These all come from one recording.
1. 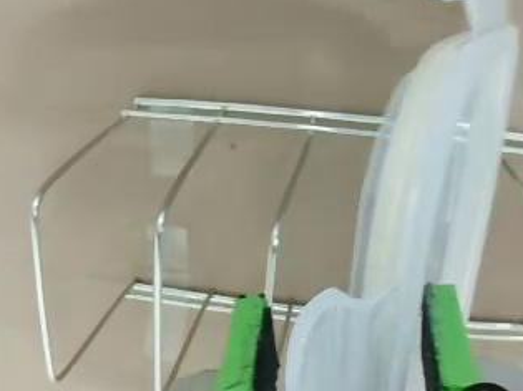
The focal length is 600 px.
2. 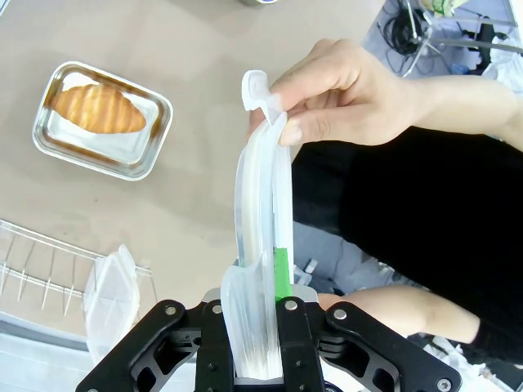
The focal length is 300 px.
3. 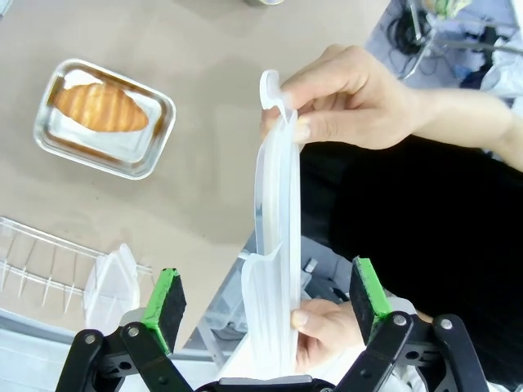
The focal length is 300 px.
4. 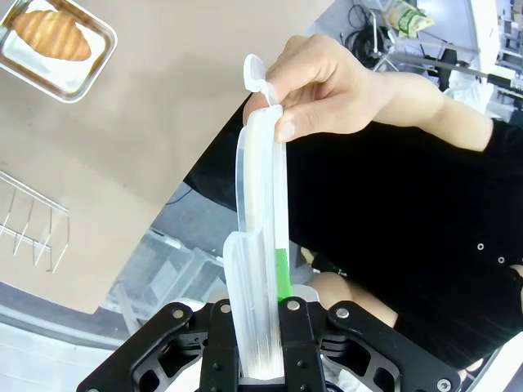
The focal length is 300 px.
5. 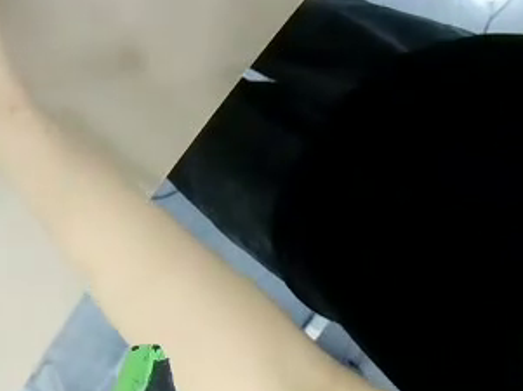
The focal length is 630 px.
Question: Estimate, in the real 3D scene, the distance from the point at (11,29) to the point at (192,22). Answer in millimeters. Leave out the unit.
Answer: 157

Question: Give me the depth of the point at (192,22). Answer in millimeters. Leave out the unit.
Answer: 540

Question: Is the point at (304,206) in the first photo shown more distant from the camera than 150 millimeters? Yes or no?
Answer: yes

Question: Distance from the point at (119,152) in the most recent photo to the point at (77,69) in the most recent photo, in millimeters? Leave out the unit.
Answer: 88

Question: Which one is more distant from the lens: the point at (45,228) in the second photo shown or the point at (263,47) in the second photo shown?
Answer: point at (263,47) in the second photo shown

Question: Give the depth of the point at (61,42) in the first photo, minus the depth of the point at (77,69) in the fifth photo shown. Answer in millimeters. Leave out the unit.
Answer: -262

